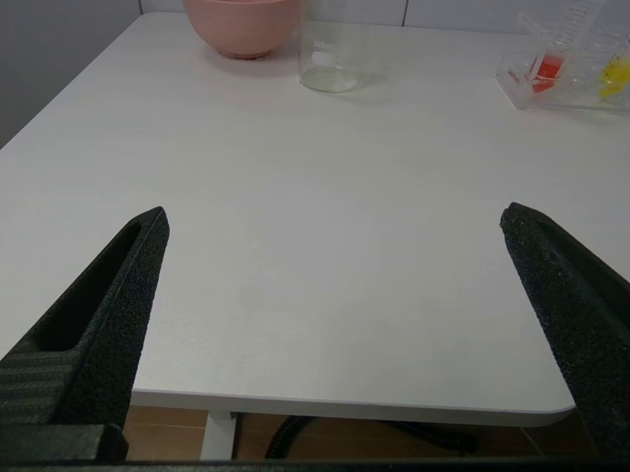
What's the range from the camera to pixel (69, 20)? Approximately 65.1 centimeters.
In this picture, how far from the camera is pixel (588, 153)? Approximately 40.1 centimeters.
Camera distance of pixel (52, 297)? Approximately 24.8 centimeters.
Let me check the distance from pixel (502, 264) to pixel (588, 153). Approximately 19.4 centimeters.
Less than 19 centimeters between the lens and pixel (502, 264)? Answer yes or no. No.
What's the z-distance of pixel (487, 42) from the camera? Approximately 60.1 centimeters.
